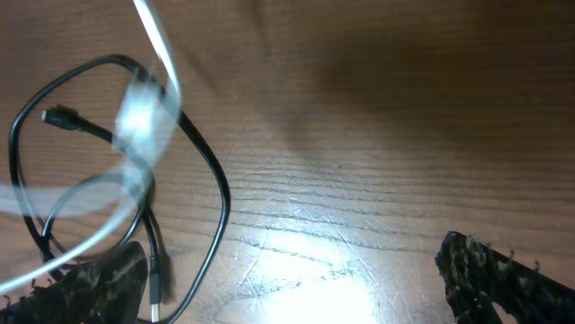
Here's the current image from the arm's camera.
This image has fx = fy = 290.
The black plug at [60, 116] length, in cm? A rough figure will do.
=> 3 cm
What's the z-distance of the black plug at [60, 116] from the camera, in cm? A rough figure will do.
=> 21 cm
